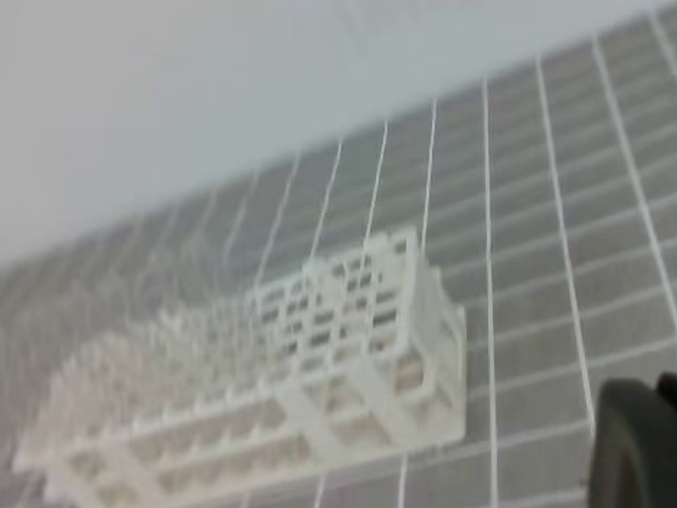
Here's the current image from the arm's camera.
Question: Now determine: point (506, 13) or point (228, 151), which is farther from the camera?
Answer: Point (228, 151).

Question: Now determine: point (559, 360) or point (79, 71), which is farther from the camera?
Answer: Point (79, 71).

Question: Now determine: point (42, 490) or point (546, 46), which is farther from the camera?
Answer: Point (546, 46).

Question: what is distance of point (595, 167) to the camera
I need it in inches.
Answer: 22.8 inches.

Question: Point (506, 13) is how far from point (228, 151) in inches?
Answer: 11.7 inches.

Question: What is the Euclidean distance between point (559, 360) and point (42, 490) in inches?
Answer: 14.0 inches.

